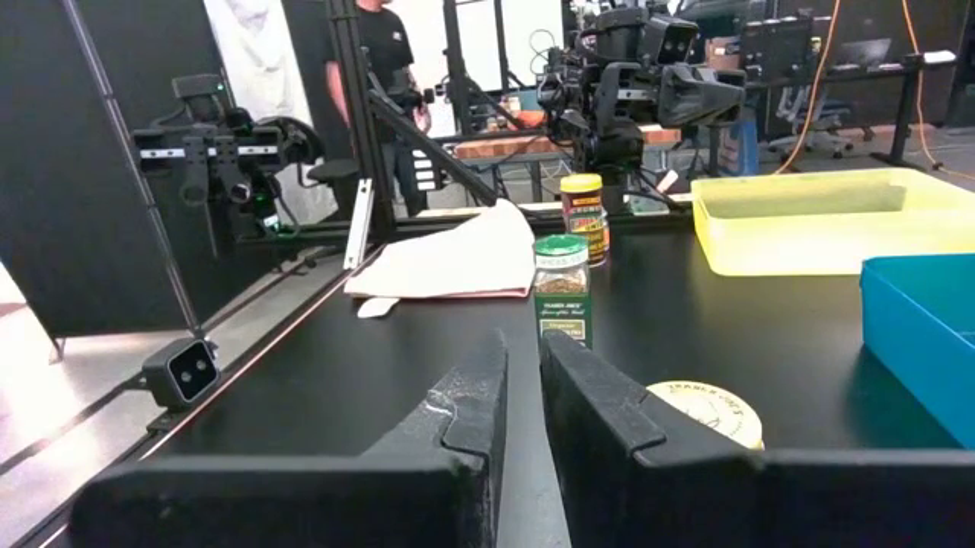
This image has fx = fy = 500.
Could you work out how far sideways the hand must move to line up with the green-lidded jar @ [564, 305]? Roughly is fine.
=> 5 cm to the right.
I'm aiming for the blue bin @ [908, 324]: left or right from here?
=> Right.
How far is the green-lidded jar @ [564, 305] in front of your fingers, counting only the direction they point? Roughly is fine.
=> Approx. 26 cm.
How far forward is the blue bin, measured from the fingertips along where the gripper points? Roughly is fine.
=> Approx. 19 cm.
